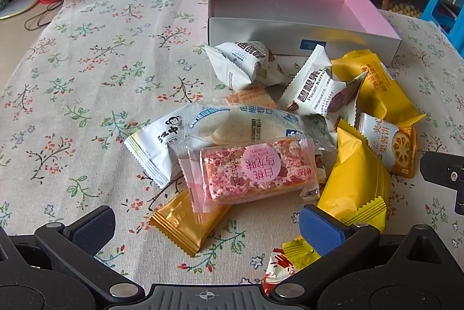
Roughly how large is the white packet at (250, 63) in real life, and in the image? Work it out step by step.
Actual size ≈ 6.7 cm
Edges: (213, 69), (276, 59)
Size in pixels = √((276 - 213)² + (69 - 59)²) = 64 px
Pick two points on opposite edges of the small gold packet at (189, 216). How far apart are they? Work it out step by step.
Actual size ≈ 3.8 cm
Edges: (169, 201), (210, 232)
Size in pixels = √((210 - 169)² + (232 - 201)²) = 51 px
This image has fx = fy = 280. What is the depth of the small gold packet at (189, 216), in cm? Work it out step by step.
Distance = focal length · actual size / size in pixels = 280 · 3.8 / 51 = 20.9 cm
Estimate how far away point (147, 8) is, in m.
0.408
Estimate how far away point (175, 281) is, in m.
0.177
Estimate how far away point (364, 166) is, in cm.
17.5
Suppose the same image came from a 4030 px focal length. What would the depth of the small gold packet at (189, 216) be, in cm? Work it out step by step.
Distance = focal length · actual size / size in pixels = 4030 · 3.8 / 51 = 300.3 cm
